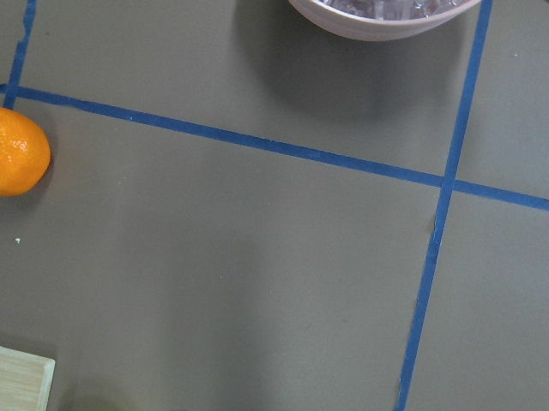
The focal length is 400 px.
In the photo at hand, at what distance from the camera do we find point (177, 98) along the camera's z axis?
0.36m

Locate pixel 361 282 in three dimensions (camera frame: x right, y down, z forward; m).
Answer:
(0.076, 0.069, 0.351)

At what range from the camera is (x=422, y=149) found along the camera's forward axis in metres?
0.35

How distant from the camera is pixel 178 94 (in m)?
0.36

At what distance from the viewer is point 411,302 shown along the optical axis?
13.77 inches

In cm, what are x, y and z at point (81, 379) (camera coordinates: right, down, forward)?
(-17.4, 15.8, 35.5)

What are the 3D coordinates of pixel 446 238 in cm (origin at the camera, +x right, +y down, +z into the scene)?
(15.1, 3.0, 35.0)

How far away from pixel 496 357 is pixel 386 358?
96 mm

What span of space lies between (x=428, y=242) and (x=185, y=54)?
0.27 m

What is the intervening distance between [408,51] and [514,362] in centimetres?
29.0

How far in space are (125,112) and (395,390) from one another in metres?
0.34

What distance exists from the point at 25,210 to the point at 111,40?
172mm

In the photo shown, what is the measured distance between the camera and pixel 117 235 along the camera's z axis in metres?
0.36

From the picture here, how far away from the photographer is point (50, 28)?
0.36m

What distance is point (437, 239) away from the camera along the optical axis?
13.78 inches

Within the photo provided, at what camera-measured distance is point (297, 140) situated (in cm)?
35.3

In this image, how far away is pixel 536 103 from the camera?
1.147 feet

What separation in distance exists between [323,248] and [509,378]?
0.652ft
